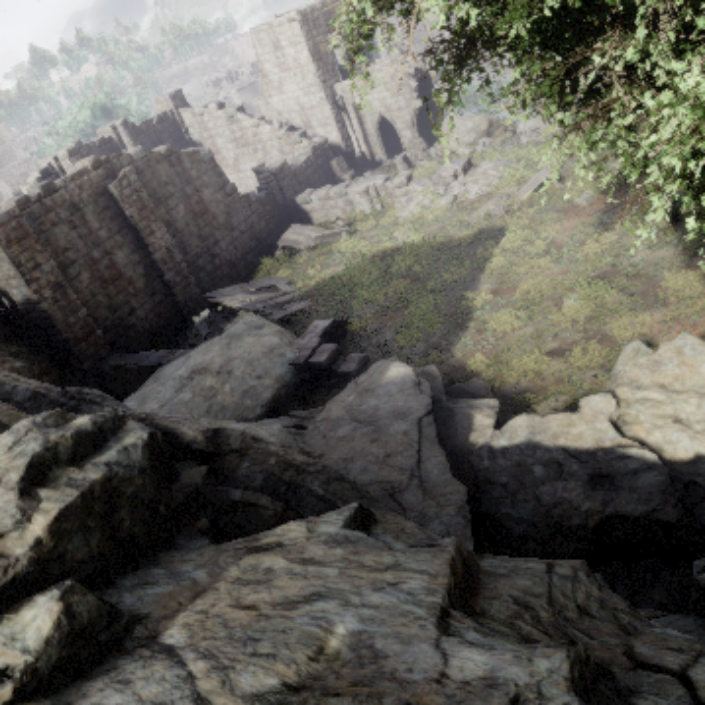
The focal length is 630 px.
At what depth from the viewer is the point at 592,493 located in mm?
8808

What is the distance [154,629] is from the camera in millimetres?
4812

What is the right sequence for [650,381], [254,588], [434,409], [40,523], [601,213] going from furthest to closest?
[601,213]
[434,409]
[650,381]
[40,523]
[254,588]

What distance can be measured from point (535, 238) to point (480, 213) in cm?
427

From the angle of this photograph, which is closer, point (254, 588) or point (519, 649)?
point (519, 649)

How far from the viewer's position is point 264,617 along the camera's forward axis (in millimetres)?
4372

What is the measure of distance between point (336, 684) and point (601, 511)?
6369 millimetres

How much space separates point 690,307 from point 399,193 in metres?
18.5

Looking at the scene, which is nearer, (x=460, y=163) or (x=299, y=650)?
(x=299, y=650)

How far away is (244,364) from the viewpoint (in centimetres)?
1852

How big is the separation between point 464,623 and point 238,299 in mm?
21497

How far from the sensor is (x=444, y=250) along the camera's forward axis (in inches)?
912

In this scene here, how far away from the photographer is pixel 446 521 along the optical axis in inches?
359

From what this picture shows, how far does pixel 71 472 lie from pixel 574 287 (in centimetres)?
1306

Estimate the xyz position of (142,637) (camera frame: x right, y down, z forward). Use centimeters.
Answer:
(-152, 208, 473)

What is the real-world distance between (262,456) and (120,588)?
3461mm

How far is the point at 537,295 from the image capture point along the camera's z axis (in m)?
17.1

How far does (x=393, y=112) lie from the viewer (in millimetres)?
38623

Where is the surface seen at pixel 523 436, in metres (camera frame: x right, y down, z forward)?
(2.80, 1.36, 10.03)

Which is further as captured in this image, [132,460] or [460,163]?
[460,163]

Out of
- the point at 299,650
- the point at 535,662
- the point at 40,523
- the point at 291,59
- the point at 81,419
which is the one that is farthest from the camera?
the point at 291,59

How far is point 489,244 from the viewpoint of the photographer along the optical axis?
21.3 meters

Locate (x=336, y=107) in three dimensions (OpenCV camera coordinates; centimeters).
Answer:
(-85, -1504, 3853)
